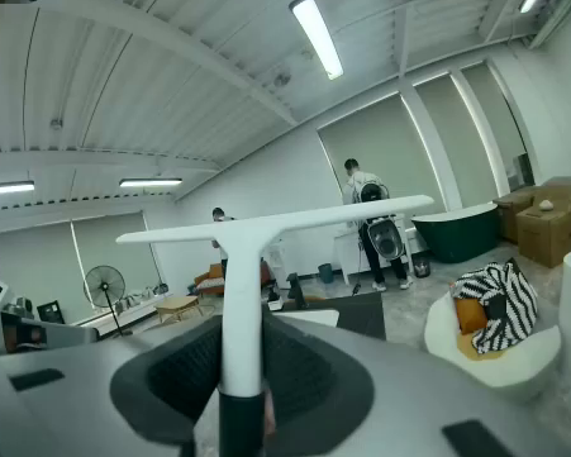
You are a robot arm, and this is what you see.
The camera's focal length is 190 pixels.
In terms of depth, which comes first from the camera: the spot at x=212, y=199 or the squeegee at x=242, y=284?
squeegee at x=242, y=284
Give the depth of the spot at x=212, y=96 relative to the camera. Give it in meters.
1.853
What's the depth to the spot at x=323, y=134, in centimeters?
317.2
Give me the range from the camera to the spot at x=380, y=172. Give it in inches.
115.8
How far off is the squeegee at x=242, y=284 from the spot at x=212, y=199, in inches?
174.9
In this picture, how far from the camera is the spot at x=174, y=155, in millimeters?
2735
